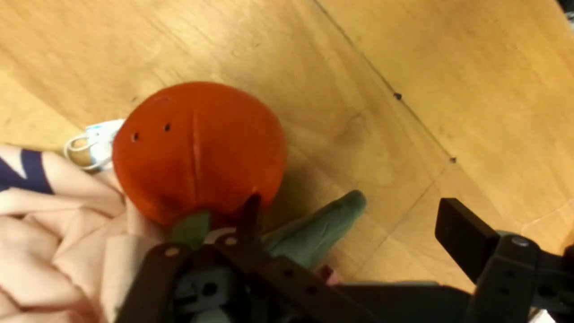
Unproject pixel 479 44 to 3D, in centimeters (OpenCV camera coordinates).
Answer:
(13.9, -8.7, 24.0)

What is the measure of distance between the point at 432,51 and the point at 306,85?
0.315 ft

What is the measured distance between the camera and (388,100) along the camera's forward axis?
9.06 inches

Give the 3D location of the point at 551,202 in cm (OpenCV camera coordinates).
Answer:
(22.5, 3.4, 28.1)

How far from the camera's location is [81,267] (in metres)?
0.136

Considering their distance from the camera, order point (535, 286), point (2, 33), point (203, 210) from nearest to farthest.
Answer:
point (535, 286) < point (203, 210) < point (2, 33)

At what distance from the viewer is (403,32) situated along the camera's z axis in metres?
0.225

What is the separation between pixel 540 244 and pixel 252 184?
0.911 feet

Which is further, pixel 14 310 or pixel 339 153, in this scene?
pixel 339 153

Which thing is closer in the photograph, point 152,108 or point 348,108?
point 152,108

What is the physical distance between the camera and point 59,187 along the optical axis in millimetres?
168

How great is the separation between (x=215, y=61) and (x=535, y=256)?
0.179 metres

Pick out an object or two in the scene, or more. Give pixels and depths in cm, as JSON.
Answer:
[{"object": "orange-red plush", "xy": [199, 148], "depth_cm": 14.6}]

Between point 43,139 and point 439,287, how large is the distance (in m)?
0.205

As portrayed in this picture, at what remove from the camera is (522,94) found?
25.7cm

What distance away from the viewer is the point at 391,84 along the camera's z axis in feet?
0.751

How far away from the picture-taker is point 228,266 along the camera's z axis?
106mm

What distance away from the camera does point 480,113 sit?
0.250 meters
